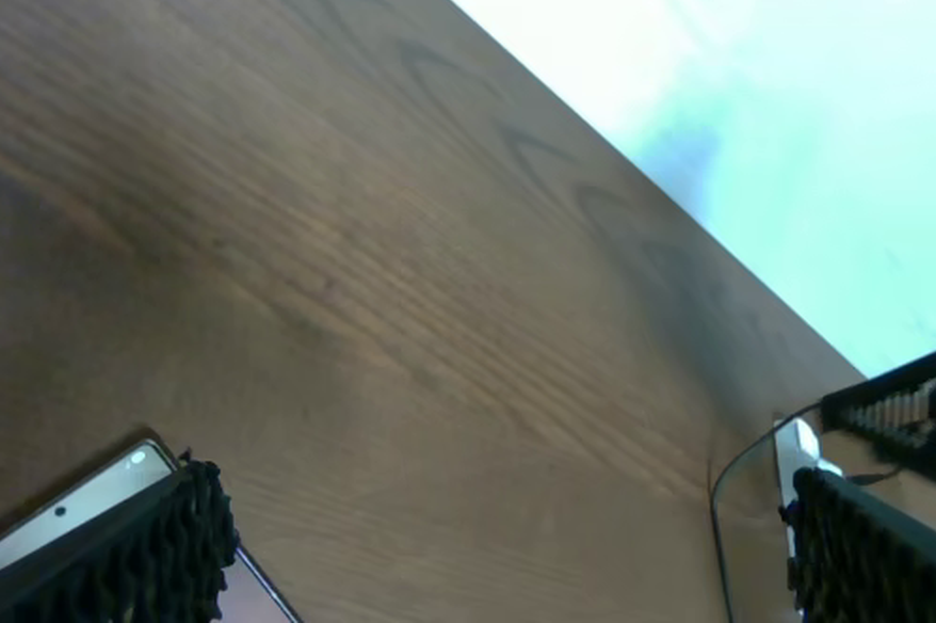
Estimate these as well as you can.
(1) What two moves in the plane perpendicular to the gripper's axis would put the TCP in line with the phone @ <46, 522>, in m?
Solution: 0.179 m to the left / 0.107 m down.
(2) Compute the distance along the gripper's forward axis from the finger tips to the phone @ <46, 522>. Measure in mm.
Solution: 92 mm.
